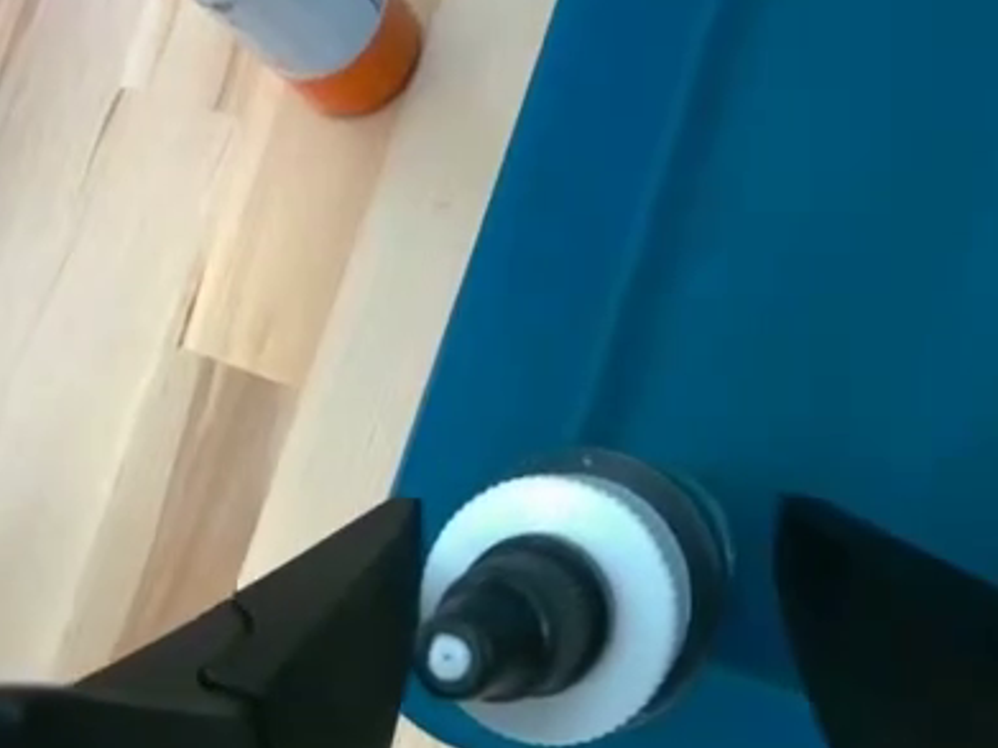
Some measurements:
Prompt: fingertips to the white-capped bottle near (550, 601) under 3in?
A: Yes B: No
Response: A

